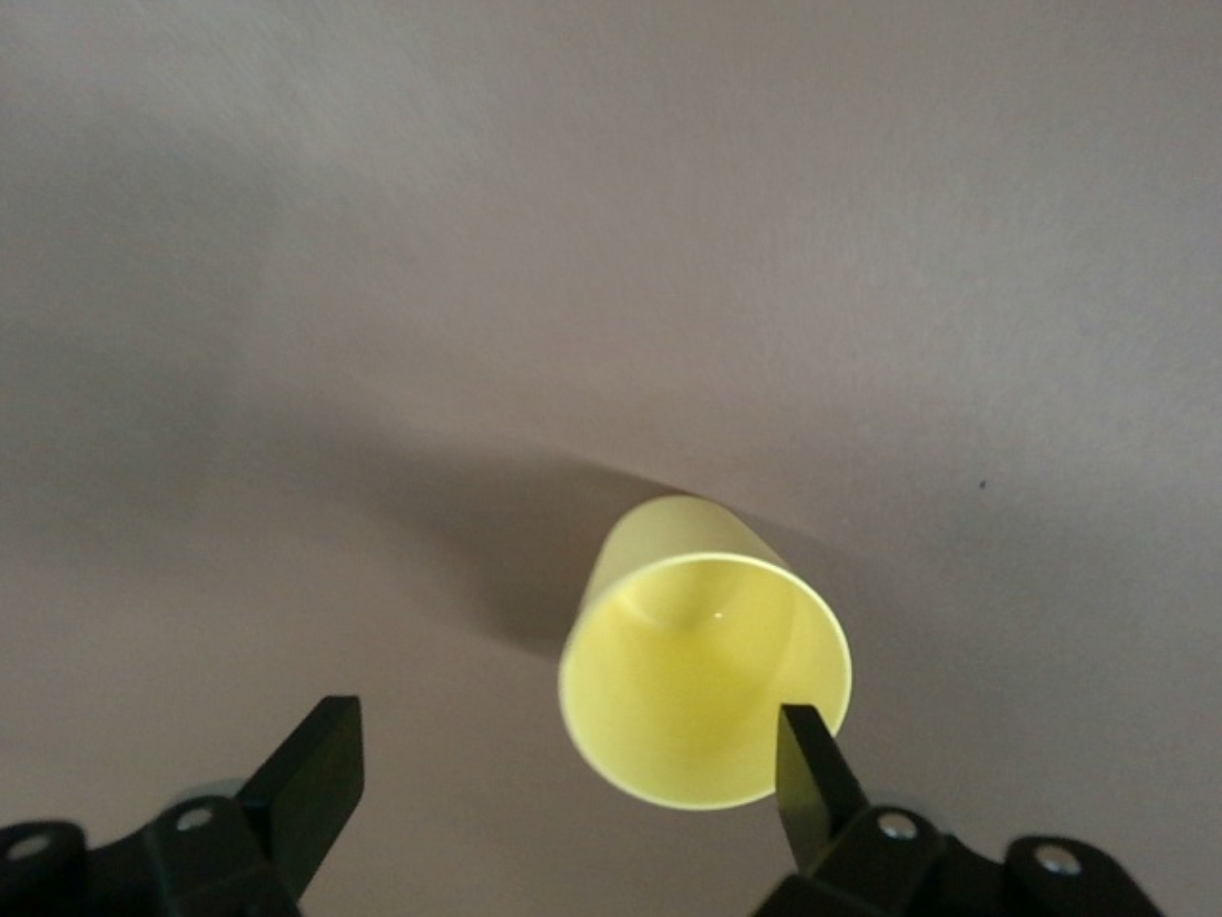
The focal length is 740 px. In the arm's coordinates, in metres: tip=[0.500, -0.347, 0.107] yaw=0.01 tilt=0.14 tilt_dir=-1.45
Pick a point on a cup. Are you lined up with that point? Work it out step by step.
Cup: pixel (705, 652)
Spot straight below the gripper: (575, 677)
Gap right in the picture ≈ 0.043 m
Gap up in the picture ≈ -0.027 m, after correcting for the viewing angle (in raw pixels, the point is above the landing spot)
Picture right, in the arm's axes = (cos(yaw), sin(yaw)) = (cos(0.01), sin(0.01)) = (1.000, 0.010)
Picture up, in the arm's axes = (-sin(yaw), cos(yaw)) = (-0.010, 1.000)
Move = gap right * picture right + gap up * picture up = 0.043 * (1.000, 0.010) + (-0.027) * (-0.010, 1.000) = (0.043, -0.027) m
Goal = tip + move = (0.500, -0.347) + (0.043, -0.027) = (0.543, -0.374) m
Length of the move = sqrt(0.043^2 + (-0.027)^2) = 0.051 m
Lined up (within 0.02 m)? 0.051 >= 0.02, so no
